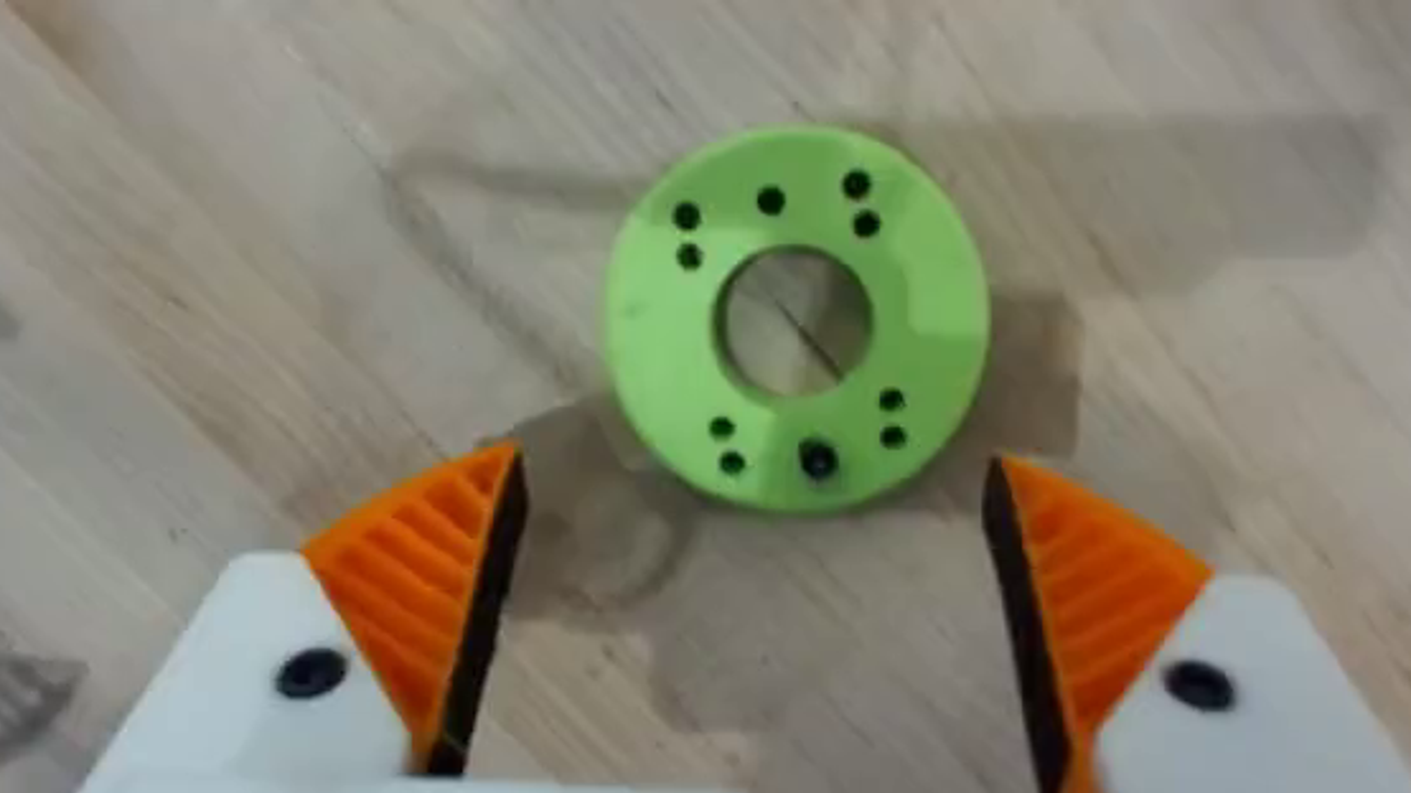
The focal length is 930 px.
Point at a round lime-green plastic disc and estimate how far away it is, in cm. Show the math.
Location: (814, 189)
Endpoints: (797, 128), (797, 512)
Size in the image = 512 - 128 = 384 px
Physical size ≈ 8.8 cm
Distance from the camera = focal length × physical size / size in the image = 930 × 8.8 / 384 = 21.3 cm
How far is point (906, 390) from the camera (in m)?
0.215
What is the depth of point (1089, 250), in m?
0.225
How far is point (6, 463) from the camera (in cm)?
25.5
